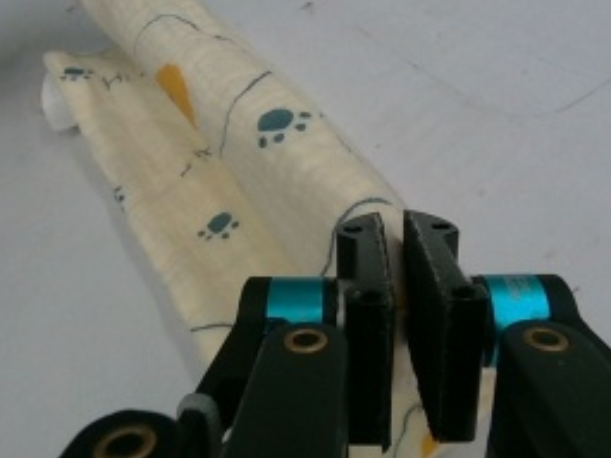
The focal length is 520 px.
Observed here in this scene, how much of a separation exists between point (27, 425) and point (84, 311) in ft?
0.15

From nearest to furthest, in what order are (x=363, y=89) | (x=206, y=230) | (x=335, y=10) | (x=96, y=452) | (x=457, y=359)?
(x=96, y=452), (x=457, y=359), (x=206, y=230), (x=363, y=89), (x=335, y=10)

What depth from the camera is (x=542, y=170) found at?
18.3cm

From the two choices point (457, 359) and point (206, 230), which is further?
point (206, 230)

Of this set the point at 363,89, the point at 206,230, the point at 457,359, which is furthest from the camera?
the point at 363,89

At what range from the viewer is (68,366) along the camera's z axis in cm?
20.0

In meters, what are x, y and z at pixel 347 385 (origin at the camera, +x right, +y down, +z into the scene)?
(0.005, 0.018, 0.061)

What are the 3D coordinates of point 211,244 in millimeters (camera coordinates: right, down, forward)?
(-36, 6, 206)

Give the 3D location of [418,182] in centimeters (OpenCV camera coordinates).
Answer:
(4.4, -1.8, 19.8)

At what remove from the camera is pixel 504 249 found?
0.17 m

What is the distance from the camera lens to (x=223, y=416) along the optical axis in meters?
0.07

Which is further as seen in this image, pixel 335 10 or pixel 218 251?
pixel 335 10

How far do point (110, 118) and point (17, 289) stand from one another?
95 millimetres

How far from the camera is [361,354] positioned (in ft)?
0.24

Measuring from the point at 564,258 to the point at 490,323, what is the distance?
102mm

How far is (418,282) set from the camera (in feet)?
0.29

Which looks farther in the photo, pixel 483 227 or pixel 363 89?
pixel 363 89

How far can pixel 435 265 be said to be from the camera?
8.1 centimetres

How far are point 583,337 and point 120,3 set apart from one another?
0.25 m

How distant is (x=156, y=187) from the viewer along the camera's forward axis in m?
0.23

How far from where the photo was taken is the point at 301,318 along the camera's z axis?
0.263 ft

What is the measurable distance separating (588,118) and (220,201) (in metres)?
0.15
